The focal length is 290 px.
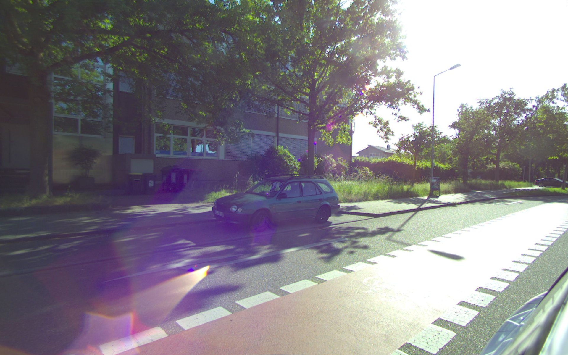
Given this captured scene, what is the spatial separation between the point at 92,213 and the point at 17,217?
1.68 meters

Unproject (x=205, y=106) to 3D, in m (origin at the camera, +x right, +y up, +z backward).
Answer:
(-2.69, 2.33, -10.54)

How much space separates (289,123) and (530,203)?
1745 centimetres

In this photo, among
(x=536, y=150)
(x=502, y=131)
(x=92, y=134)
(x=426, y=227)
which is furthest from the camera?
(x=502, y=131)

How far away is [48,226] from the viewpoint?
6965 millimetres

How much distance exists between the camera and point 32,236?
20.2 feet

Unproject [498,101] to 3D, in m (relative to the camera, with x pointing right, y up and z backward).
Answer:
(28.44, 9.11, -38.23)

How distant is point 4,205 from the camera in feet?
26.6

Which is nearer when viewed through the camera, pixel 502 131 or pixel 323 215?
pixel 323 215

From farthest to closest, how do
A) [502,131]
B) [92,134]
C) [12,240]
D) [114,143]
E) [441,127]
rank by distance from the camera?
[502,131] > [441,127] > [92,134] > [114,143] > [12,240]

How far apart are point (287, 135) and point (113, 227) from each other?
65.9 ft

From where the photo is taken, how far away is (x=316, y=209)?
904 centimetres

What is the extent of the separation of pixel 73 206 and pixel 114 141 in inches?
400

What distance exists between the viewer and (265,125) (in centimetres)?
2449

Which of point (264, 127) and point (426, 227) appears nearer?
point (426, 227)

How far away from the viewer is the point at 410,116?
15.9m

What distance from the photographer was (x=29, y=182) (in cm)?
880

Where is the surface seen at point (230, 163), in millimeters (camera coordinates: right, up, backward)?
(-3837, 815, -22390)

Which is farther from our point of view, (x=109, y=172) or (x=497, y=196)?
(x=497, y=196)

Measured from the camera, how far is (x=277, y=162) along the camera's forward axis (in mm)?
18521

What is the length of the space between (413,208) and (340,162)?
47.4 ft

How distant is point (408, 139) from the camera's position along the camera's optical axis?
78.7ft

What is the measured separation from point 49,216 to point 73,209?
821 mm
